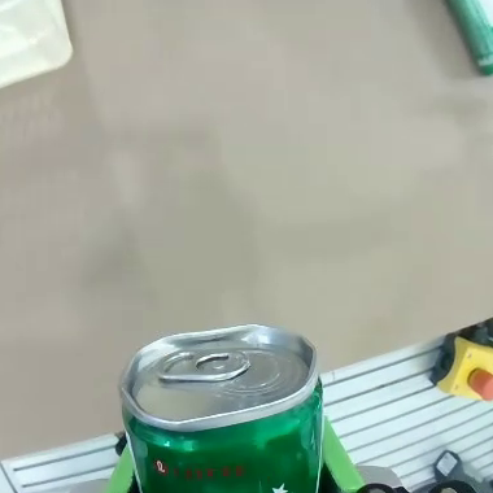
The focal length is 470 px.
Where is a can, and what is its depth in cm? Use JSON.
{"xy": [223, 406], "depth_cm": 9.8}
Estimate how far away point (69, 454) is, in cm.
60.7
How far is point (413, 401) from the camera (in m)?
0.65
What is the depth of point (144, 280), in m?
0.41
